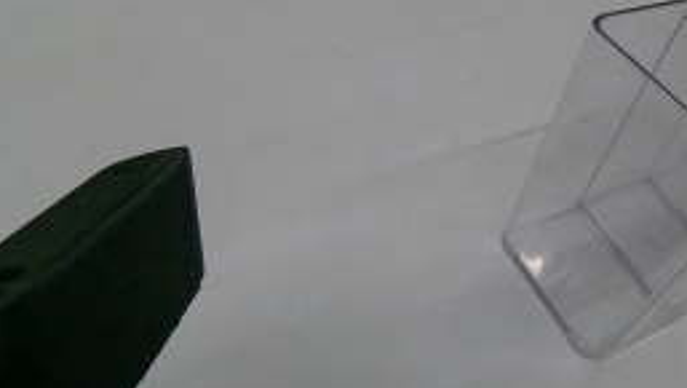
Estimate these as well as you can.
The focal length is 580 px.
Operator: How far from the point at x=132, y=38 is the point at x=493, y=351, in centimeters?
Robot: 21.9 cm.
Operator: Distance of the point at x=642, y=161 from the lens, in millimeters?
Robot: 144 mm.
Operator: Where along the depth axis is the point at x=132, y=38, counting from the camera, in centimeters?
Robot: 29.0 cm.
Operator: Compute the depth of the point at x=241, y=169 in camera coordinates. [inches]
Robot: 9.6 in.
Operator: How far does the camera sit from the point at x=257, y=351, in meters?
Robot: 0.196 m.
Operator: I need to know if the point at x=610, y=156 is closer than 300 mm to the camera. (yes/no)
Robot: Yes.
